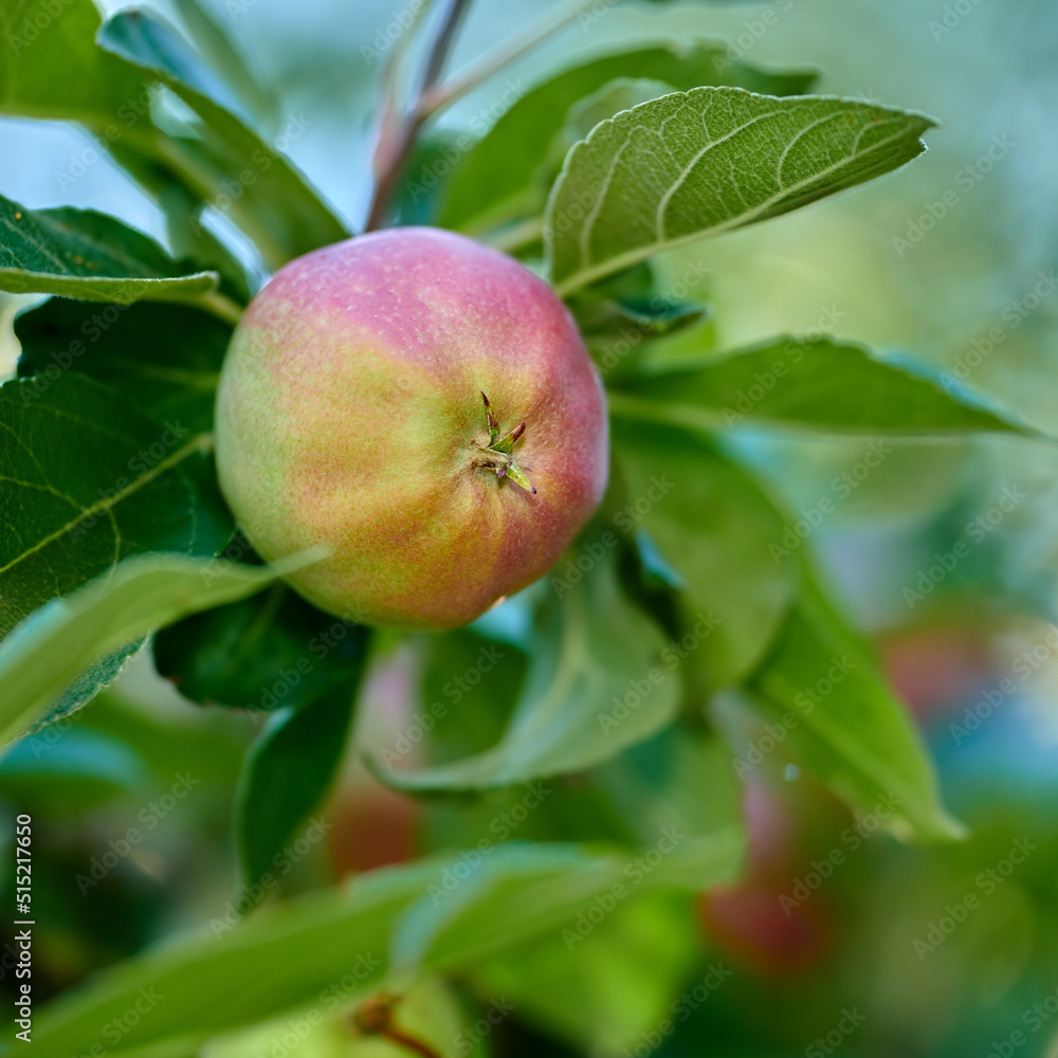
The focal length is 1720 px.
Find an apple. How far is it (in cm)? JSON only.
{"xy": [409, 427], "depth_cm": 26.6}
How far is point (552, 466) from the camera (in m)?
0.279
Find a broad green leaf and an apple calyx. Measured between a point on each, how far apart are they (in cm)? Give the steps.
Broad green leaf: pixel (809, 391), depth ≈ 34.5 cm
Apple calyx: pixel (500, 451), depth ≈ 27.3 cm
Offset in the image plane ≈ 6.3 cm
Depth offset = 34.5 - 27.3 = 7.2 cm
Distance = sqrt(offset in the image plane^2 + depth offset^2) = sqrt(6.3^2 + 7.2^2) = 9.6 cm
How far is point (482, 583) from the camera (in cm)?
27.6
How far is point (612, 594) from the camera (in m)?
0.353
